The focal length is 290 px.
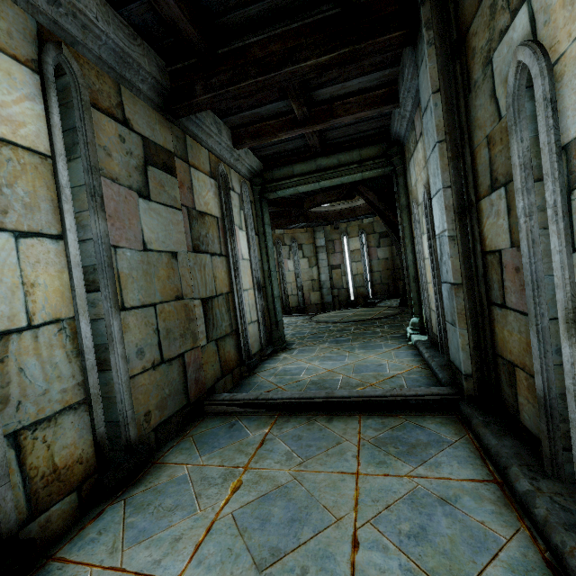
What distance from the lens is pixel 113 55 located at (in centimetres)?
288

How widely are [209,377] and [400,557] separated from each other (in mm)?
2958

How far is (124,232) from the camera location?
2844 mm

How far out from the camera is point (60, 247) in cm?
222

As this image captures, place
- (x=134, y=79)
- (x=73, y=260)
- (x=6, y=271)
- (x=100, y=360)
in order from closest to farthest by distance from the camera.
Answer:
(x=6, y=271) < (x=73, y=260) < (x=100, y=360) < (x=134, y=79)

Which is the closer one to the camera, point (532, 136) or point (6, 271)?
point (532, 136)

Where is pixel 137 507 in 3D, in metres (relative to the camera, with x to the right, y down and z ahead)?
(-1.14, 1.66, 2.18)

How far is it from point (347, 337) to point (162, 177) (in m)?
5.29

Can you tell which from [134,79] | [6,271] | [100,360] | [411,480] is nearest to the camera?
[6,271]

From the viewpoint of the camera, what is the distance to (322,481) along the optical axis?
2.19 m

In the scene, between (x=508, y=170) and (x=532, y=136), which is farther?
(x=508, y=170)

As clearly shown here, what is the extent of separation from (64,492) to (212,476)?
104 cm

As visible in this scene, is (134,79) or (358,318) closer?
(134,79)

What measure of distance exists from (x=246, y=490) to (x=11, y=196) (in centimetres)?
268

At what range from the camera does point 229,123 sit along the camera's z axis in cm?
502

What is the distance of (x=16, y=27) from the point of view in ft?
6.90

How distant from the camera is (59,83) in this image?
2.49 metres

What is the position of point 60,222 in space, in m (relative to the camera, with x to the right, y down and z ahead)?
(-1.77, -0.51, 2.25)

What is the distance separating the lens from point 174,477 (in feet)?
8.13

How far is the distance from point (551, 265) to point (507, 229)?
0.46 metres

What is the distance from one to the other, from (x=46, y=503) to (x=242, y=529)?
134cm

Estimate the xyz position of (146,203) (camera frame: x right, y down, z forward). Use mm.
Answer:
(-1567, -930, 3184)

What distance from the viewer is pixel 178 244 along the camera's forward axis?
3660mm
